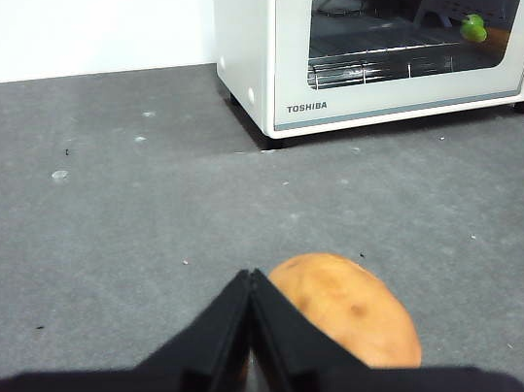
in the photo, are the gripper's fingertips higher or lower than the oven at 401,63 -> lower
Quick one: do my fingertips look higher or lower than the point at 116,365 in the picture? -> higher
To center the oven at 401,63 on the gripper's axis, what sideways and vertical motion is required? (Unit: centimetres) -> right: 15.0 and up: 4.0
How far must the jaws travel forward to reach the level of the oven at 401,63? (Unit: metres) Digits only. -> 0.354
